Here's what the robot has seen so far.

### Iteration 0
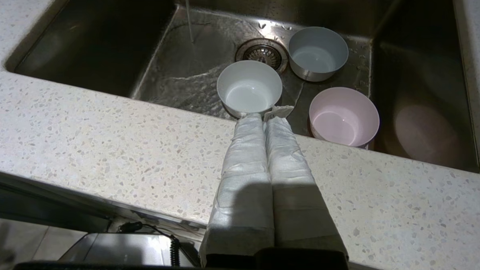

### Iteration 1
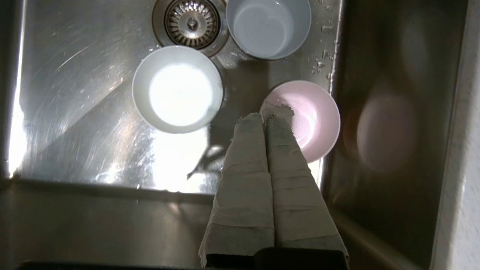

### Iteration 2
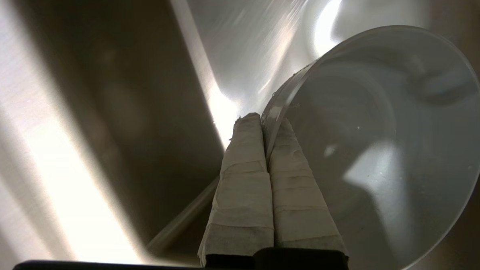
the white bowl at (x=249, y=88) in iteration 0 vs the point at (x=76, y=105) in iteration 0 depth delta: 29.2 cm
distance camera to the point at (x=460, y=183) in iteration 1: 21.7 cm
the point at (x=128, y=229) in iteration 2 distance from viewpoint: 30.4 cm
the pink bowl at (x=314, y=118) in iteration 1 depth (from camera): 44.3 cm
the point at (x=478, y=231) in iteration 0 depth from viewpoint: 20.2 cm
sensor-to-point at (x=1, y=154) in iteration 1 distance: 36.5 cm
